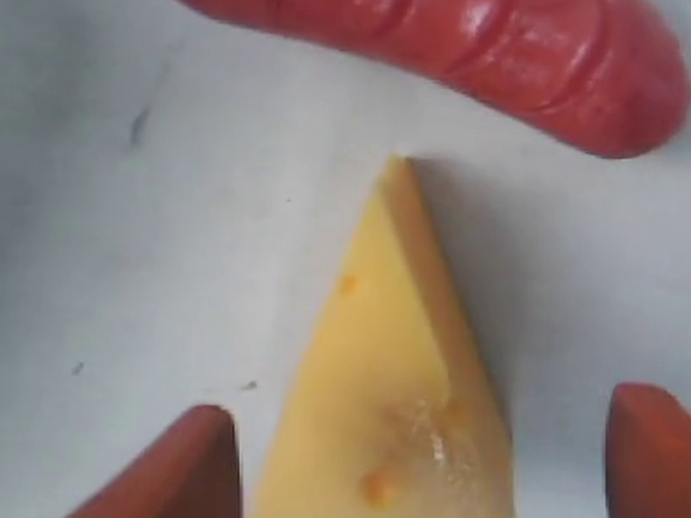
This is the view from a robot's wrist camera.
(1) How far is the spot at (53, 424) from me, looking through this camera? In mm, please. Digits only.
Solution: 205
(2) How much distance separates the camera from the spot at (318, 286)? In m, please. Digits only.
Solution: 0.178
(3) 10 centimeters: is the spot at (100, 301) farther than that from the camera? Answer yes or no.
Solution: yes
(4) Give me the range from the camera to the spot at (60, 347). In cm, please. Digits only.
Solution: 19.7
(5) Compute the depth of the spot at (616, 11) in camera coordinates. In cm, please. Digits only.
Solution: 12.6
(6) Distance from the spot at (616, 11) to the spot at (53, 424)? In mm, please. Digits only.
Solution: 155
